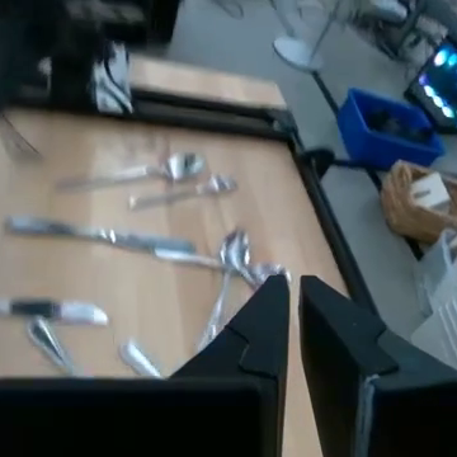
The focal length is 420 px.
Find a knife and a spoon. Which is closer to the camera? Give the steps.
Knife: at (20, 224), depth ≈ 46.8 cm
Spoon: at (182, 166), depth ≈ 61.2 cm
Compare the depths: 46.8 < 61.2
Answer: knife
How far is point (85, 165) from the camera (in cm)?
55.8
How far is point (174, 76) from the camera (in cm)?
75.7
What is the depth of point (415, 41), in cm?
390.5
